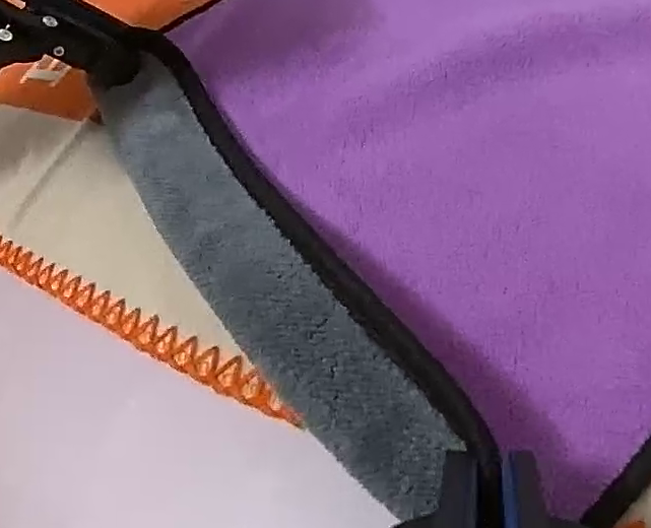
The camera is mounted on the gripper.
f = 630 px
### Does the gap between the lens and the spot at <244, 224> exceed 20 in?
no

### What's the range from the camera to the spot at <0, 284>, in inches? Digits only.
9.8

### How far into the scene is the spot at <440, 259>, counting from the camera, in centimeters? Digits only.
18.0

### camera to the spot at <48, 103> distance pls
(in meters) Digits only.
0.318

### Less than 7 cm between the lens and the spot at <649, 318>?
no

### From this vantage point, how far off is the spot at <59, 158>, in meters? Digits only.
0.282

